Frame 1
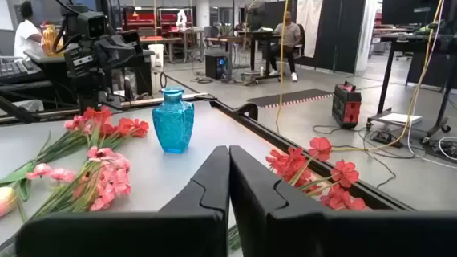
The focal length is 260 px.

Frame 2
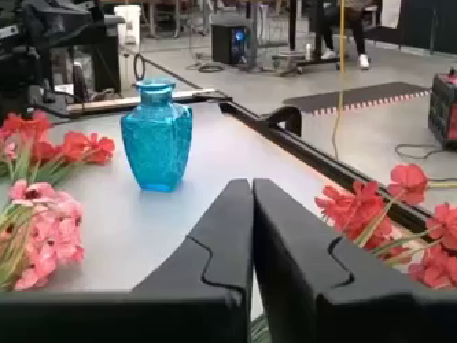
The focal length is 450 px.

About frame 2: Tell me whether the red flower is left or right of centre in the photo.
Right.
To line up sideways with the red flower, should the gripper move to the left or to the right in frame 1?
Right.
